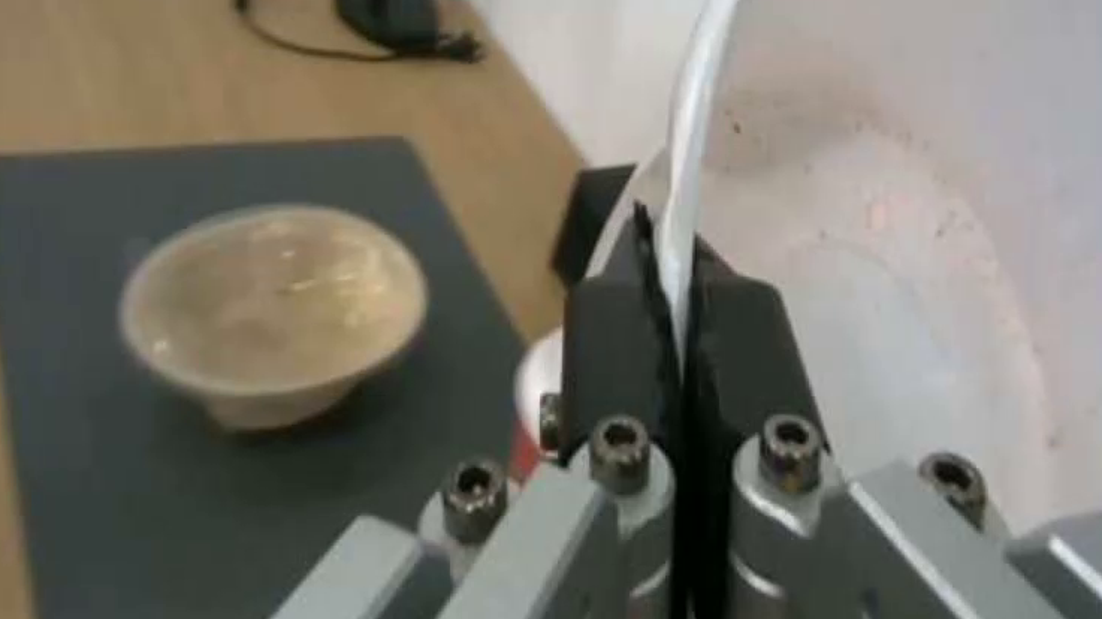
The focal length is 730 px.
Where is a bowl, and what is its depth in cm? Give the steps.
Pixel: (262, 311)
Opposite edges: (169, 384), (376, 224)
Span in the image = sqrt((376 - 169)^2 + (384 - 224)^2) = 262 px
True span: about 19.8 cm
Depth = focal length * true span / span in the image = 730 * 19.8 / 262 = 55.2 cm
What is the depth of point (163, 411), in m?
0.534
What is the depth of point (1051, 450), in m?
0.208
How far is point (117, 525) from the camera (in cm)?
47.3
